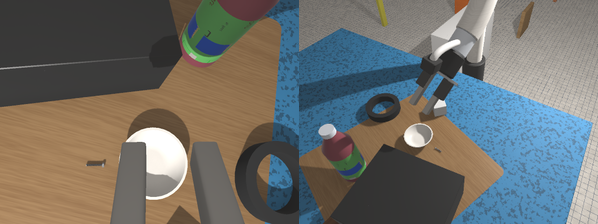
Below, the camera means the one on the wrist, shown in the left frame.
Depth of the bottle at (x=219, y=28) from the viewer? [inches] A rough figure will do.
It's 9 in away.
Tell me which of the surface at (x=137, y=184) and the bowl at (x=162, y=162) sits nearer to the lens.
The surface at (x=137, y=184), by the look of it.
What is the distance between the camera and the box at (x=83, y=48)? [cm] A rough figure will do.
19 cm.
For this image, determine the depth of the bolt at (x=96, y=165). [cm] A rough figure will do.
It's 26 cm away.
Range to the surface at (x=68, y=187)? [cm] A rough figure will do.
I'd say 25 cm.
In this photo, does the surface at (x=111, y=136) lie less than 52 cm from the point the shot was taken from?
Yes
